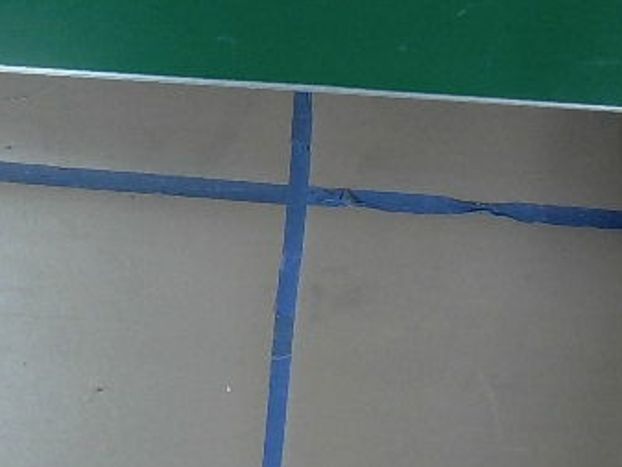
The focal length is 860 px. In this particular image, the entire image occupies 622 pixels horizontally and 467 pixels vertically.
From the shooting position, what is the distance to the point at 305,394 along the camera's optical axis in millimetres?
456

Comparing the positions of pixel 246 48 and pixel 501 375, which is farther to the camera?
pixel 501 375

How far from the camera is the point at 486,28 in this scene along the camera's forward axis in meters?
0.363

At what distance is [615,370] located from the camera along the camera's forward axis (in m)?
0.465

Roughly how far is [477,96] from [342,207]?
0.343 ft

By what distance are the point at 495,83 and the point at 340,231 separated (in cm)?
11.8

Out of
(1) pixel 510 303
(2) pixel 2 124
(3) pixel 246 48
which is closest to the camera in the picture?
(3) pixel 246 48

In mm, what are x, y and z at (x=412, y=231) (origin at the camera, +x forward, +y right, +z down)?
(448, 52, -1)

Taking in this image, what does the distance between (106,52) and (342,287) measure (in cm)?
17.4

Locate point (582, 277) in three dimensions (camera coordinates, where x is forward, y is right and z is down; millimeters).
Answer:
(457, 140, 23)

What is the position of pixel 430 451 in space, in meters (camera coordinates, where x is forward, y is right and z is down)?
(0.464, 0.064, 0.117)

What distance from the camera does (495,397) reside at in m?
0.463

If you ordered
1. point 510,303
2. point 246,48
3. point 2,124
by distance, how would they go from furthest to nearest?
point 510,303
point 2,124
point 246,48

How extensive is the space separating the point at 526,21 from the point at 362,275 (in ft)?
0.499

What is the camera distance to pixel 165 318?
0.446 meters

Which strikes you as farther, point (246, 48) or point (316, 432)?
point (316, 432)

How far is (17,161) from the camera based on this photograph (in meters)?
0.430

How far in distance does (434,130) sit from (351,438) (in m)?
0.168

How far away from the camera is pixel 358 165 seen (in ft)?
1.451

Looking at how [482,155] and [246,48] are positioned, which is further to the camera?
[482,155]

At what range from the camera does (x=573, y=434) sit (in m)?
0.468

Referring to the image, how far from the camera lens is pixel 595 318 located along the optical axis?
0.461 meters

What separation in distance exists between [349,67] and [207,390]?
192mm
